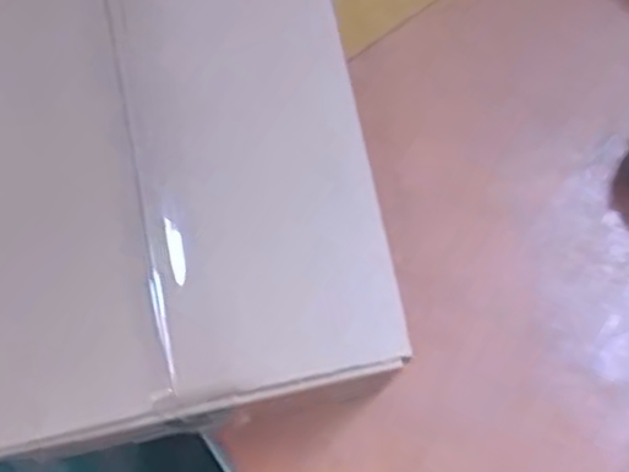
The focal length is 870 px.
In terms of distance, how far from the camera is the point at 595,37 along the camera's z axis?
694 millimetres

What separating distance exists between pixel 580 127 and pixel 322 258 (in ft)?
0.911

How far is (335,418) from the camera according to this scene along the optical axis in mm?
658

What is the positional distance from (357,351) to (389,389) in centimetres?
16.7

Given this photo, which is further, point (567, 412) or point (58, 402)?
point (567, 412)

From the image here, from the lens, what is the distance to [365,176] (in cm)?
54.4

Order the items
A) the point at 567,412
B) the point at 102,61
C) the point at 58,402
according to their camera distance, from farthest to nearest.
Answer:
the point at 567,412 → the point at 102,61 → the point at 58,402

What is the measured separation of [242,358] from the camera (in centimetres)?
50.4

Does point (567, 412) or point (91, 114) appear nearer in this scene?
point (91, 114)

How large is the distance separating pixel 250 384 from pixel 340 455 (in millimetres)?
184

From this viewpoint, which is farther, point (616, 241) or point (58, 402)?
point (616, 241)

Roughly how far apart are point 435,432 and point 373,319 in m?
0.179

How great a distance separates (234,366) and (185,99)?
16.9 cm

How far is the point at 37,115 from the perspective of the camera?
1.782 ft

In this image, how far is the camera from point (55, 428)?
489mm

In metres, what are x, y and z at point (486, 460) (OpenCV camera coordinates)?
(0.130, 0.170, 0.647)

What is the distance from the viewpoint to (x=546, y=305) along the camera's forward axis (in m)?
0.665

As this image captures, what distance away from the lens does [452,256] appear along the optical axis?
670 millimetres

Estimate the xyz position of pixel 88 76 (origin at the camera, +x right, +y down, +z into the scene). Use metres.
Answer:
(-0.137, -0.097, 0.541)

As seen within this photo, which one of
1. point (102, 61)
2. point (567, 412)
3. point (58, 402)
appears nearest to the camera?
point (58, 402)

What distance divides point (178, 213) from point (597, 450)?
0.359 m

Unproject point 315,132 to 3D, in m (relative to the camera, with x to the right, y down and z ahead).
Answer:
(0.001, -0.065, 0.548)

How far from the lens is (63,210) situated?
1.743ft
